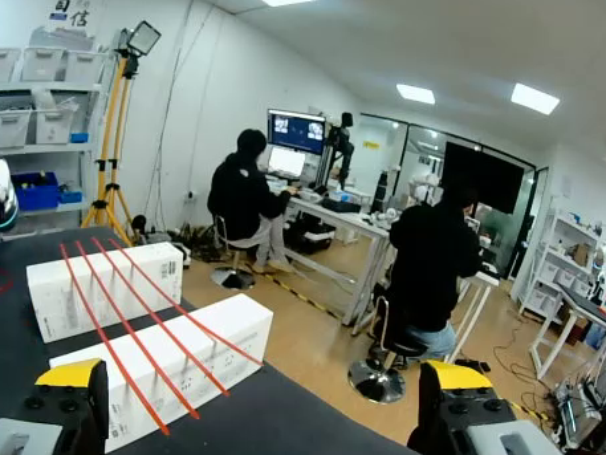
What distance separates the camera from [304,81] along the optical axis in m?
3.999

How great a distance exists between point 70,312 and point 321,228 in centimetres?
327.8

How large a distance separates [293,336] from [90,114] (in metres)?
2.280

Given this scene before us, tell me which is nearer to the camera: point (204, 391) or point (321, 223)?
point (204, 391)

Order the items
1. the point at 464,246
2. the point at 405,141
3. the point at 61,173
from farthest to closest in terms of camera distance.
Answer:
the point at 405,141
the point at 61,173
the point at 464,246

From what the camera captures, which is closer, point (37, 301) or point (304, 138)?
point (37, 301)

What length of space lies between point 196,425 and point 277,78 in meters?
3.987

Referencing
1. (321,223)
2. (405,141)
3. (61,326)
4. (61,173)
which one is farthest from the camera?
(405,141)

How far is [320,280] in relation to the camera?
262.6 cm

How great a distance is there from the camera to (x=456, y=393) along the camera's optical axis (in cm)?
6.7

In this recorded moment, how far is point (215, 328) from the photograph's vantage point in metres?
0.296

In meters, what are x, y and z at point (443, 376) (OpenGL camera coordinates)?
(0.049, -0.048, -0.076)

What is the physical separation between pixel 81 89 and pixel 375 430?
262.6 cm

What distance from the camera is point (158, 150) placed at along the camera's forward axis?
2.422 m

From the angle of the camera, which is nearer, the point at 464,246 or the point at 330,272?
the point at 464,246

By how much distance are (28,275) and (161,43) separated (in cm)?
270.7

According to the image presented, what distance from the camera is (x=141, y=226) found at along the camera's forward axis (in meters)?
1.894

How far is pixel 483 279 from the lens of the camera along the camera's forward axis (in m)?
1.329

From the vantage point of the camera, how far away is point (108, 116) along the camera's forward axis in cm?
140.1

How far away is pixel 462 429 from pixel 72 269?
451 millimetres

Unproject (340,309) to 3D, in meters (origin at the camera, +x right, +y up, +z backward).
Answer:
(0.312, -0.659, -2.191)

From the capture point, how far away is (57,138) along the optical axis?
118.6 cm

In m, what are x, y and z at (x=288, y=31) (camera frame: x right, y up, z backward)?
(-0.090, 2.488, -2.909)
